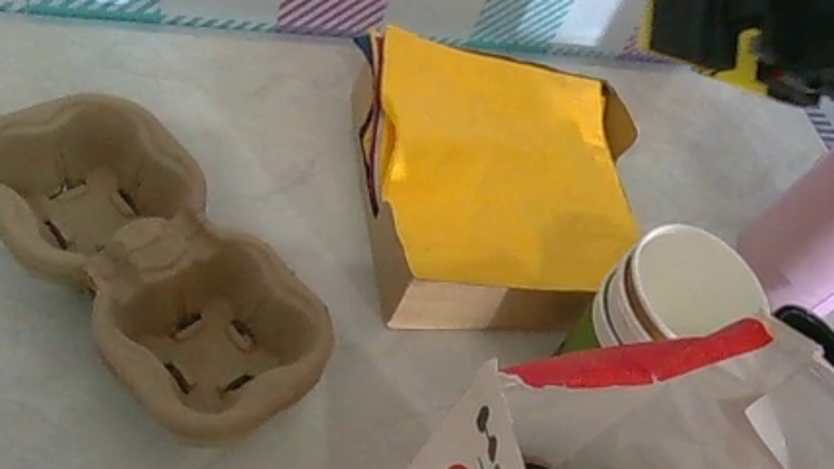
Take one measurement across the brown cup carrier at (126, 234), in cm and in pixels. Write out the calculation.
True span: about 21.4 cm
Opposite edges: (16, 111), (280, 407)
Span in pixels = sqrt((280 - 16)^2 + (407 - 111)^2) = 397 px
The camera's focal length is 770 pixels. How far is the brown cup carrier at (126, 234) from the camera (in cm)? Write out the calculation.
Distance from the camera = focal length * true span / span in pixels = 770 * 21.4 / 397 = 41.5 cm
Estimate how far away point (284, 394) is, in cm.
38.8
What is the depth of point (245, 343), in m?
0.43
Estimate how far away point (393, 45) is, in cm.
52.2
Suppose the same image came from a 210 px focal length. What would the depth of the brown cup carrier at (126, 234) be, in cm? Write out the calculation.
Distance from the camera = focal length * true span / span in pixels = 210 * 21.4 / 397 = 11.3 cm
